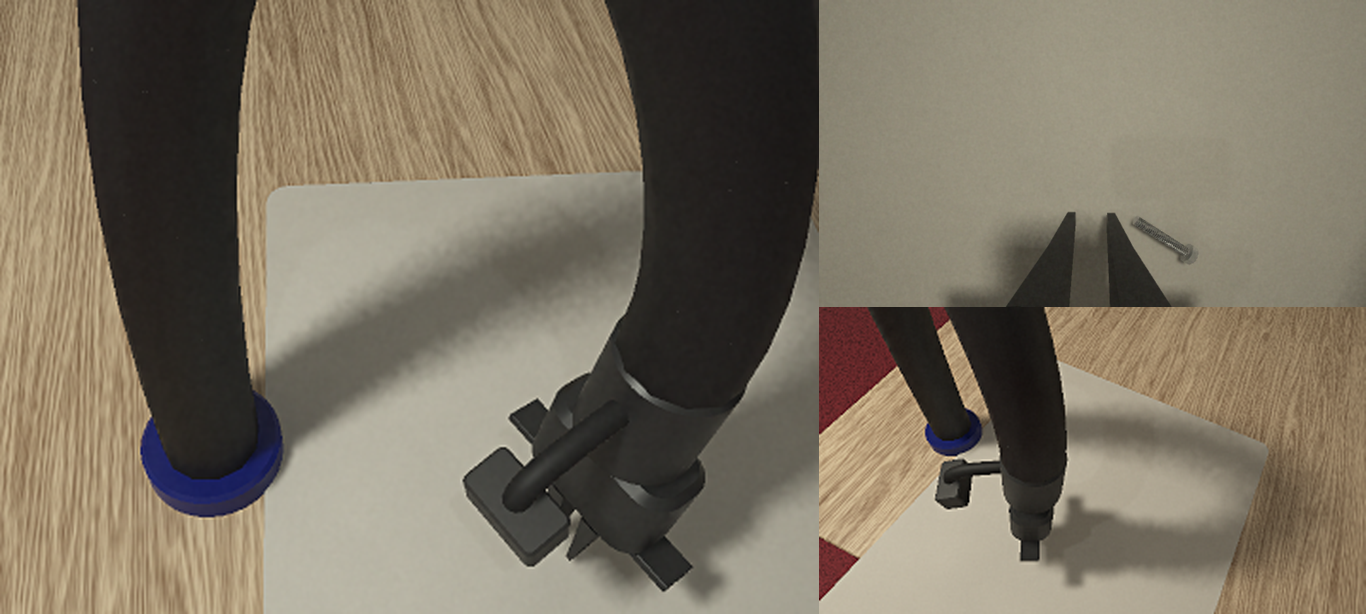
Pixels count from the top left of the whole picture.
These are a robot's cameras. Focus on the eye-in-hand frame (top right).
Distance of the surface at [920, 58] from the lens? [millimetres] About 129 millimetres from the camera.
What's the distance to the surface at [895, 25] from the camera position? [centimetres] About 12.6 centimetres.
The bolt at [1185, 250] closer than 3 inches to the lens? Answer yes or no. no
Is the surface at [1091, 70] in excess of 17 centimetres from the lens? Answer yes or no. no
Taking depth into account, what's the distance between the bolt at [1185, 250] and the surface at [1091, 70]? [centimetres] That's roughly 9.9 centimetres.
